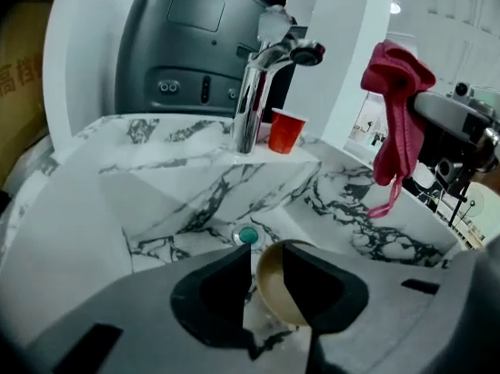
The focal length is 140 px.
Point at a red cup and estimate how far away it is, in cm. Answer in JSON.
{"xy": [285, 134], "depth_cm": 24.5}
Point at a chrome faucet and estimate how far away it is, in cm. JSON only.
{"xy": [261, 83], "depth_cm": 16.6}
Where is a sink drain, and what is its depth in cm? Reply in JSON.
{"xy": [246, 237], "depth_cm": 23.8}
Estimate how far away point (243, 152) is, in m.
0.22
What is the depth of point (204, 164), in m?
0.16
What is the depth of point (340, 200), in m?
0.29
